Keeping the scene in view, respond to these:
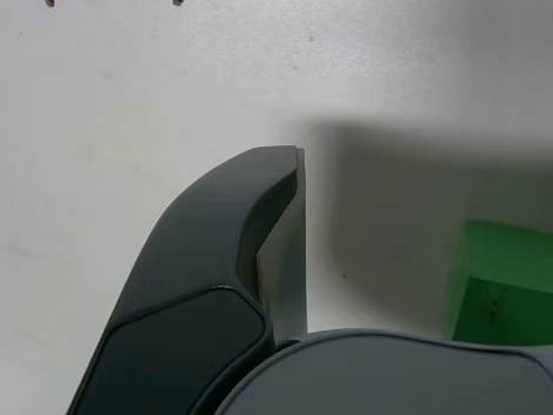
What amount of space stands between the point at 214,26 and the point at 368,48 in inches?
2.19

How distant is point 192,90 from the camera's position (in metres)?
0.179

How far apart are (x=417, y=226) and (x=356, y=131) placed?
1.73 inches

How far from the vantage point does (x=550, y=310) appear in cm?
12.9

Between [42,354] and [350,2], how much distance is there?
28.3cm

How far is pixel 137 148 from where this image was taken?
0.657 feet

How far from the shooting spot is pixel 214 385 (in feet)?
0.209

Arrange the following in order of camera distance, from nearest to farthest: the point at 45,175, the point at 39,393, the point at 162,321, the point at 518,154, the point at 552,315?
the point at 162,321 < the point at 552,315 < the point at 518,154 < the point at 45,175 < the point at 39,393

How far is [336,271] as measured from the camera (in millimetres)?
196

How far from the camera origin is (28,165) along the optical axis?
22.6 cm

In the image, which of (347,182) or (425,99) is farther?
(347,182)

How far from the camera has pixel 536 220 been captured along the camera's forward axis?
0.159 meters

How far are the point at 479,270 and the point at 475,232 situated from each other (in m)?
0.024

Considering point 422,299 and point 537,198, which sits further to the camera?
point 422,299

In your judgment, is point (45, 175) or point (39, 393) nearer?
point (45, 175)

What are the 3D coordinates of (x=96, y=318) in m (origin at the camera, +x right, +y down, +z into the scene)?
(-0.103, 0.064, 0.264)

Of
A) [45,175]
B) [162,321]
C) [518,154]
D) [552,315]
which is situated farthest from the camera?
[45,175]

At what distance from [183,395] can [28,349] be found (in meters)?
0.289

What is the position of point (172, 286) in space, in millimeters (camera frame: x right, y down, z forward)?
(-18, 14, 79)

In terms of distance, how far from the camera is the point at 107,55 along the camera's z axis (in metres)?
0.184

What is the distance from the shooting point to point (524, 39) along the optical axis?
5.34 inches

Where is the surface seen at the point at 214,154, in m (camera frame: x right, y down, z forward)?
(-0.025, -0.022, 0.189)

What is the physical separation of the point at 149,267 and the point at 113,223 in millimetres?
153
